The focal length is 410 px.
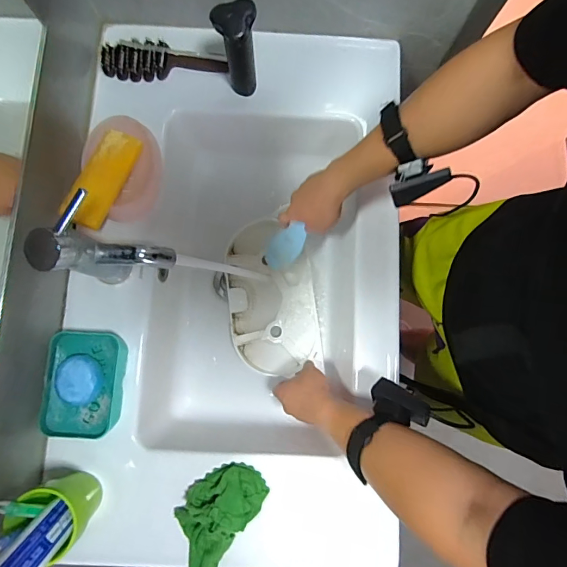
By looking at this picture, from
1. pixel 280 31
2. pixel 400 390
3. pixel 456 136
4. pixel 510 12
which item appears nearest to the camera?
pixel 456 136

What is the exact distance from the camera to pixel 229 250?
715 mm

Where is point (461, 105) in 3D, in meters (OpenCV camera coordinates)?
(0.181, -0.181, 0.404)

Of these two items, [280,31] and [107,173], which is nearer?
[107,173]

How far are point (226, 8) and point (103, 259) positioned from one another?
346mm

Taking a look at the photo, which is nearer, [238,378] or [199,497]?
[199,497]

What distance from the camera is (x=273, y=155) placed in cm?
71.1

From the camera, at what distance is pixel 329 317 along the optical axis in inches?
27.44

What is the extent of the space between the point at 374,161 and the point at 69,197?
40.8cm

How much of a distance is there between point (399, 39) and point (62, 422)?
0.757 meters

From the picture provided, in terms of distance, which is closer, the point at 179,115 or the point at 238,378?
the point at 179,115

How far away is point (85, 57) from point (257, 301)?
46.9cm

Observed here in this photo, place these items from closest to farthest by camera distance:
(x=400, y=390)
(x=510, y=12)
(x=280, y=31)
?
(x=400, y=390) < (x=510, y=12) < (x=280, y=31)

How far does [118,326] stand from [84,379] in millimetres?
109

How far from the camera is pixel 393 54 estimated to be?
25.08 inches

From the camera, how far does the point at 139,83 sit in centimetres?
62.4

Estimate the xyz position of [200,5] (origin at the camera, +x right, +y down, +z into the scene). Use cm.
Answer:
(-12.3, -41.3, 58.9)

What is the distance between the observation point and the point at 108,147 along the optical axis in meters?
0.567

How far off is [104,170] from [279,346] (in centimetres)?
38.4

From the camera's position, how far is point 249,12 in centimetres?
49.1

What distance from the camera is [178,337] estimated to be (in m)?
0.713

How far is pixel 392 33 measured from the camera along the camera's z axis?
634 mm

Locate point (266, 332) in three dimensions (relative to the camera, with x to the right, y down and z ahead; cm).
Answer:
(-2.9, 8.5, 70.3)
